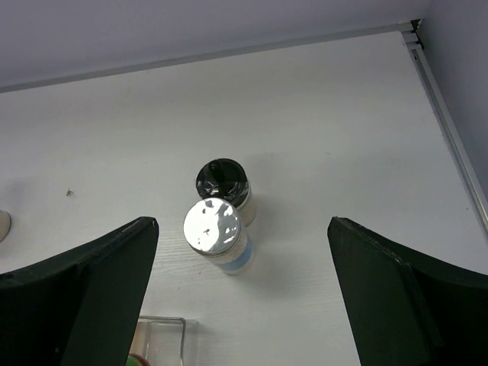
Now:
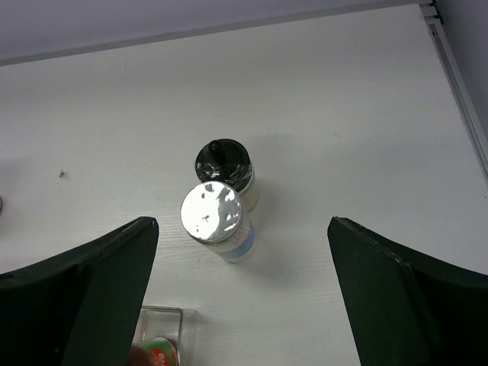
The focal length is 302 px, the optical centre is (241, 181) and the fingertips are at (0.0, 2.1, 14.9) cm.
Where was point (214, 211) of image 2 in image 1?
[214, 225]
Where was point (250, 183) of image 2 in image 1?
[247, 199]
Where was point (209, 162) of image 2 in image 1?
[209, 180]
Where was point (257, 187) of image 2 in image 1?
[254, 202]
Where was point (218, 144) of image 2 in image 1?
[217, 164]
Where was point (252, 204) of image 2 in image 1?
[250, 219]
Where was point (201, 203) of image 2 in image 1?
[202, 217]
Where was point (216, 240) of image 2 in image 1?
[216, 252]
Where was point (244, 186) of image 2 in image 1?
[241, 202]
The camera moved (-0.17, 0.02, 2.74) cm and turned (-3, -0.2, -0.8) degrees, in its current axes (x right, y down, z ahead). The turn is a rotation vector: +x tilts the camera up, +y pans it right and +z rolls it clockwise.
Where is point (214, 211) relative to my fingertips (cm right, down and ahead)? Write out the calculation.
Same point in image 1: (214, 225)
Lens distortion: small
With the camera's turn undone = (214, 225) rotated by (3, 0.2, 0.8) degrees = (215, 209)
Disparity in y = 209 − 211 = -2 px, too small to triangulate
Estimated depth ≈ 26.9 cm
Right of the camera = (x − centre x) × depth ÷ focal length = (214 − 241) × 26.9 ÷ 302 = -2.4 cm
Down from the camera = (y − centre y) × depth ÷ focal length = (211 − 181) × 26.9 ÷ 302 = 2.7 cm
From the fingertips = (right, down, depth) − fingertips = (-2.4, 2.7, 26.9) − (0.0, 2.1, 14.9) = (-2.4, 0.6, 12.0) cm
Between the fingers? no
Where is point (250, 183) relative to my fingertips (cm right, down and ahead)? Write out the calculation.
Same point in image 1: (247, 199)
Lens distortion: small
With the camera's turn undone = (247, 199) rotated by (3, 0.2, 0.8) degrees = (248, 183)
Disparity in x = 248 − 250 = -2 px, too small to triangulate
Estimated depth ≈ 34.9 cm
Right of the camera = (x − centre x) × depth ÷ focal length = (250 − 241) × 34.9 ÷ 302 = 1.0 cm
Down from the camera = (y − centre y) × depth ÷ focal length = (183 − 181) × 34.9 ÷ 302 = 0.2 cm
From the fingertips = (right, down, depth) − fingertips = (1.0, 0.2, 34.9) − (0.0, 2.1, 14.9) = (1.0, -1.9, 20.0) cm
Between the fingers? no
